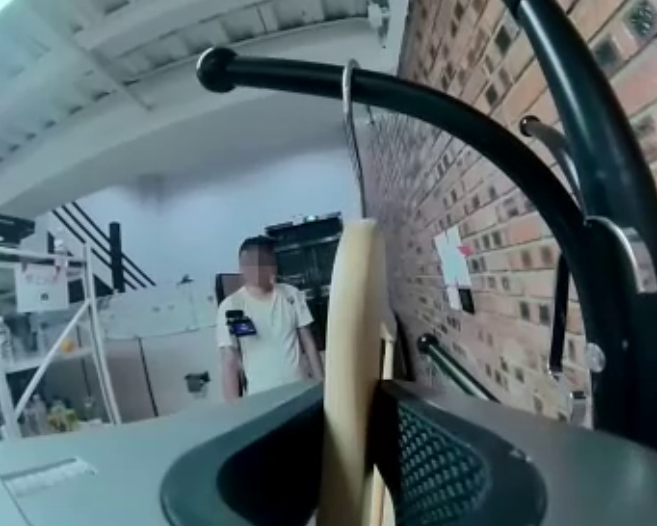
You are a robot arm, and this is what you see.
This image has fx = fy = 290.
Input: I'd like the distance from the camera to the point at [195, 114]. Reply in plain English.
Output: The picture puts the point at [195, 114] at a depth of 133 cm.
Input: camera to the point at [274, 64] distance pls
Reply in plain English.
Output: From the lens, the point at [274, 64] is about 11 cm away.
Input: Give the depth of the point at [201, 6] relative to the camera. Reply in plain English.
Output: The point at [201, 6] is at a depth of 89 cm.
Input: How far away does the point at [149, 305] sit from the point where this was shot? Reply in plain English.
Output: The z-distance from the camera to the point at [149, 305] is 247 cm.
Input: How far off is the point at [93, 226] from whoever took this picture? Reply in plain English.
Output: The distance from the camera to the point at [93, 226] comes out to 421 cm.
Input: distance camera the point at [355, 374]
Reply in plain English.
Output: The distance from the camera to the point at [355, 374] is 9 cm.
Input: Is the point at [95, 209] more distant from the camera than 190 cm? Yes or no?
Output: yes
